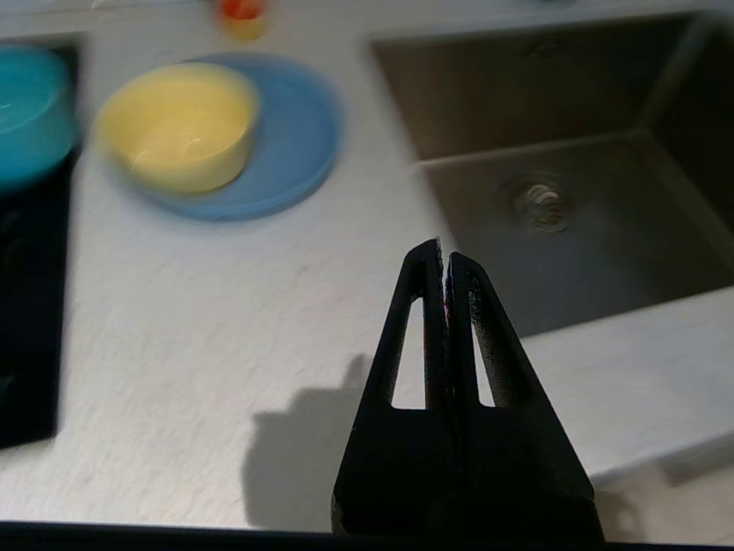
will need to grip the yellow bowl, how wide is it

around 0.119 metres

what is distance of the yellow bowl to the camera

around 0.437 metres

